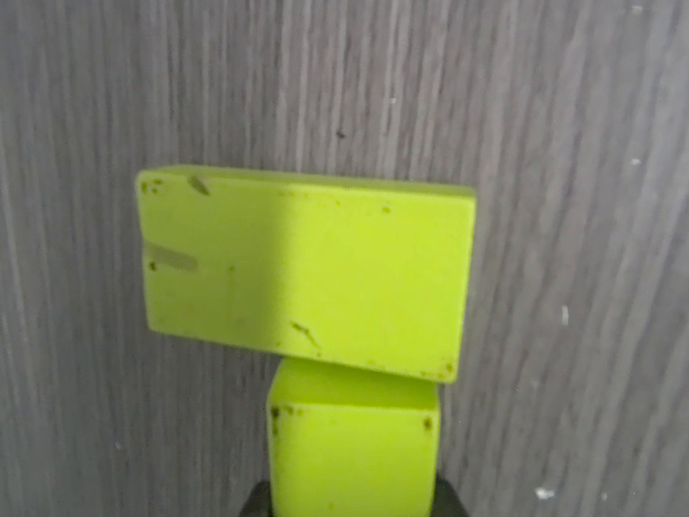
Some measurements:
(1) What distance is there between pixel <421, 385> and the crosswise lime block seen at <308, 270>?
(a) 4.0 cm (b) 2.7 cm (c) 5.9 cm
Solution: b
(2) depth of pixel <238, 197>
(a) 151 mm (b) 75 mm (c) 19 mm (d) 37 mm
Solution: b
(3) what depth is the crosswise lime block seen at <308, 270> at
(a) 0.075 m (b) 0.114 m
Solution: a
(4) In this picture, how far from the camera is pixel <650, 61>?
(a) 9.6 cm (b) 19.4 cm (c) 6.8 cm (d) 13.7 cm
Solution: c
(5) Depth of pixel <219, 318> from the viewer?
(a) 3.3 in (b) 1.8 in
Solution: a
